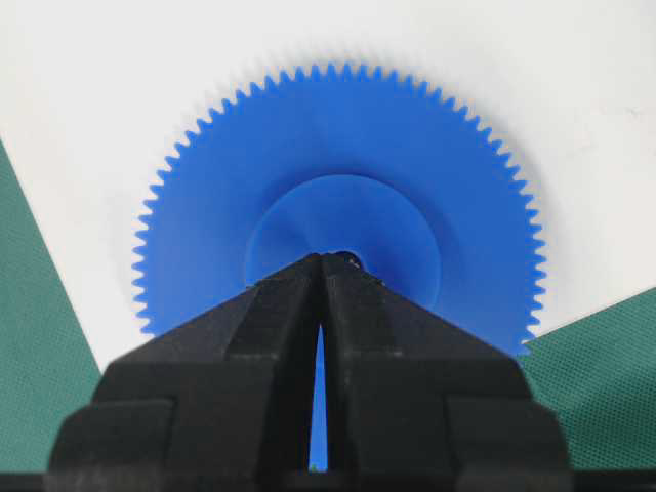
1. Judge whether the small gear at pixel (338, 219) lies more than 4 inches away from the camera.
yes
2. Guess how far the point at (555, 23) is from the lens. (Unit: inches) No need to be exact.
8 inches
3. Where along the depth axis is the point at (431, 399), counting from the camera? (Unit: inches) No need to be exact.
3 inches
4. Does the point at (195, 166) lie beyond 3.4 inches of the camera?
yes
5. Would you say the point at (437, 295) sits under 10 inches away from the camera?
yes
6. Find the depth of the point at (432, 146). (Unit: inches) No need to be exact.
7 inches
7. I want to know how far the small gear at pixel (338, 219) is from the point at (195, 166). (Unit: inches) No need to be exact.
2 inches
